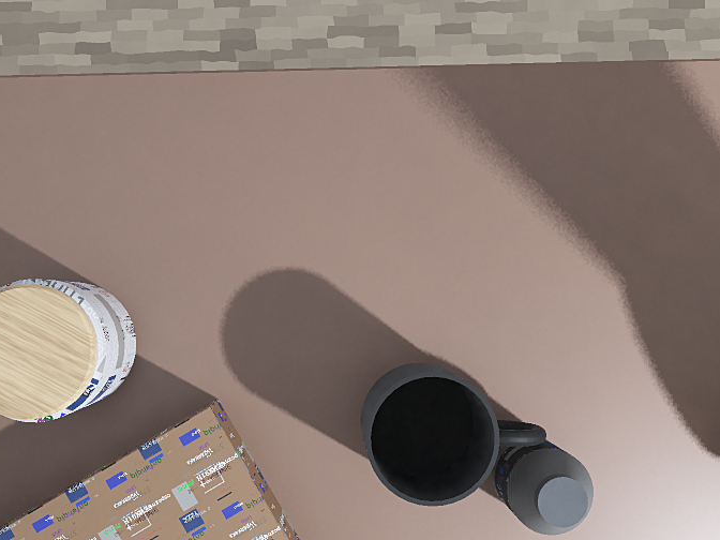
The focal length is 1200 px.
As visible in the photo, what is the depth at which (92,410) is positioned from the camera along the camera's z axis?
827 mm

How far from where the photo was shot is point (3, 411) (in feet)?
2.258

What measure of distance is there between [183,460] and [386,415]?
5.75 inches

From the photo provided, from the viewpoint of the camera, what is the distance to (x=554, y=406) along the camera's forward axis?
836 mm

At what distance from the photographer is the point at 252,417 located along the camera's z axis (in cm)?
83.0

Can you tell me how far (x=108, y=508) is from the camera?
764 millimetres

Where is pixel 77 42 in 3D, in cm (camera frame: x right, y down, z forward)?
(-35.1, -28.3, 149.6)

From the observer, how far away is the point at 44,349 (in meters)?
0.690

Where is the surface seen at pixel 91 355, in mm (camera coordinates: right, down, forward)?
(-154, 49, 691)

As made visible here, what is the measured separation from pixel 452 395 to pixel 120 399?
0.229 meters

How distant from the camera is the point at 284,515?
81.8 cm

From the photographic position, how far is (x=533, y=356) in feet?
2.745

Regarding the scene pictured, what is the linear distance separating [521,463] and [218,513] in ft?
0.639

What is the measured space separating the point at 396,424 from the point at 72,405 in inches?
9.10

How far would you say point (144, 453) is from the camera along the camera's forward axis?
30.15 inches

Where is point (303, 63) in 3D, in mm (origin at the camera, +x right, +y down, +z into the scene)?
(-70, -257, 1503)

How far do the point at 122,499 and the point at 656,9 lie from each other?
1.032m
